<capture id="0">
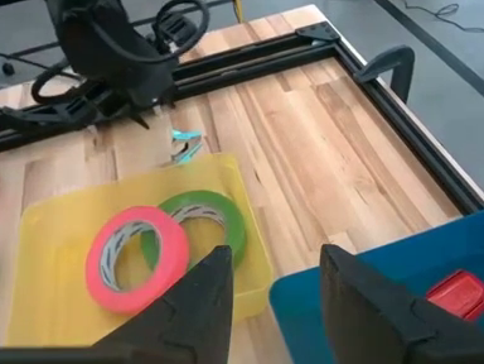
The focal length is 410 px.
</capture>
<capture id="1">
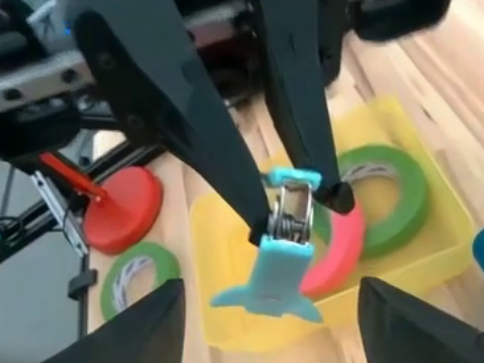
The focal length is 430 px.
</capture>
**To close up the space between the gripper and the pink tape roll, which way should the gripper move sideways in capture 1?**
right

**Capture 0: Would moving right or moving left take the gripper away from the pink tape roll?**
right

